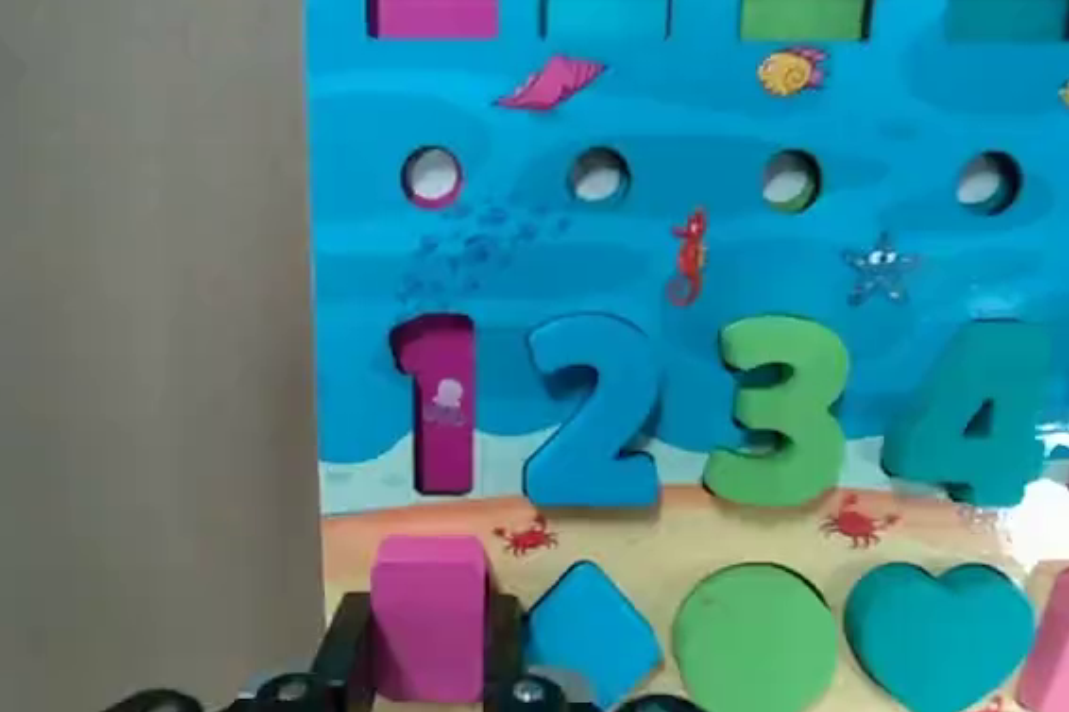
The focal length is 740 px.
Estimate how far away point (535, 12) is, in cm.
13.5
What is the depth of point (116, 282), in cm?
15.4
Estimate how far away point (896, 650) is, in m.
0.16
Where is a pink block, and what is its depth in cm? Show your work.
Pixel: (427, 578)
Endpoints: (429, 537), (429, 701)
Apparent size = 701 - 537 = 164 px
Real size ~ 3.4 cm
Depth = focal length * real size / apparent size = 740 * 3.4 / 164 = 15.3 cm
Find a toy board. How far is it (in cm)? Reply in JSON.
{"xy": [692, 254], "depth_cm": 14.4}
